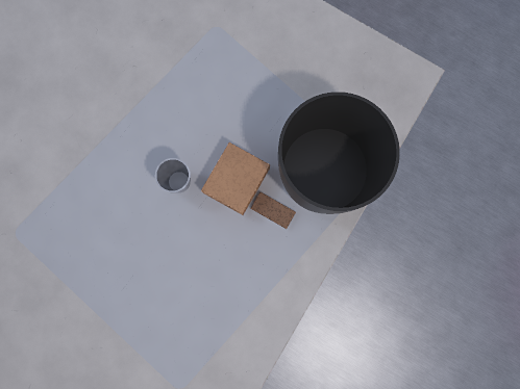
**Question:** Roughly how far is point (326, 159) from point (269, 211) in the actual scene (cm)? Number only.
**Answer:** 12

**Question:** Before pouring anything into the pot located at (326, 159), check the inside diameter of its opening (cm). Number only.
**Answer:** 14

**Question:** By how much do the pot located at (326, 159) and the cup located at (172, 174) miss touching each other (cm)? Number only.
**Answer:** 12

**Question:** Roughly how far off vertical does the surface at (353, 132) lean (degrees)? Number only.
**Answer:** 7

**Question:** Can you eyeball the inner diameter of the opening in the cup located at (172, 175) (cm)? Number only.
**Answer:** 4

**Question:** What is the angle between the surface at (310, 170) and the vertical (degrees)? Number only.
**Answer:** 90

